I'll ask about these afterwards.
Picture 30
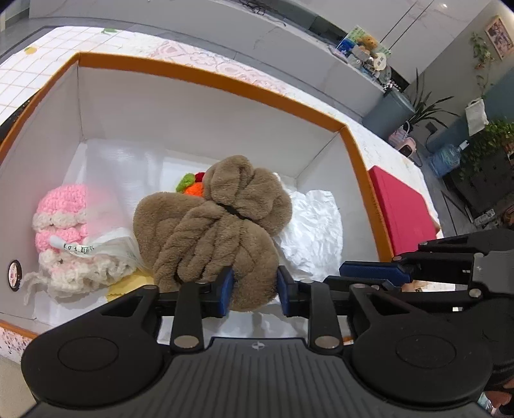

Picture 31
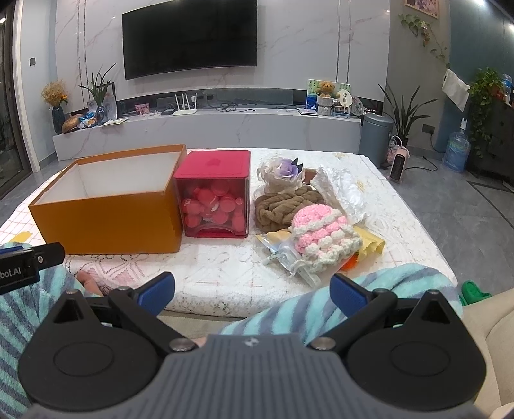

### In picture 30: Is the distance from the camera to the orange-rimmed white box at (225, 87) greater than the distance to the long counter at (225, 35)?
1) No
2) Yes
1)

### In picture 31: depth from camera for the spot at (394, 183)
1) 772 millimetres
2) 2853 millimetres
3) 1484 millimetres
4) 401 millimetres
3)

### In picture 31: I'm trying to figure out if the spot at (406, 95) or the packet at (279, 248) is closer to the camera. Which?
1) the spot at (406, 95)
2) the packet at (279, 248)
2)

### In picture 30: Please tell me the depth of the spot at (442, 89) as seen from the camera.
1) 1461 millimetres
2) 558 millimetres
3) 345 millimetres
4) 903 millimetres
1)

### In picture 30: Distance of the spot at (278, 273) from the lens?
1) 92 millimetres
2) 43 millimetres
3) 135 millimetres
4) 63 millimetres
3)

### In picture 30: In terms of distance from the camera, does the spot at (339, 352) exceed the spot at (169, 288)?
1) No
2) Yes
1)

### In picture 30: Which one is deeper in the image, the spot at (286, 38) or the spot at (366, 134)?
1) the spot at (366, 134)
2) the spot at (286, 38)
2)

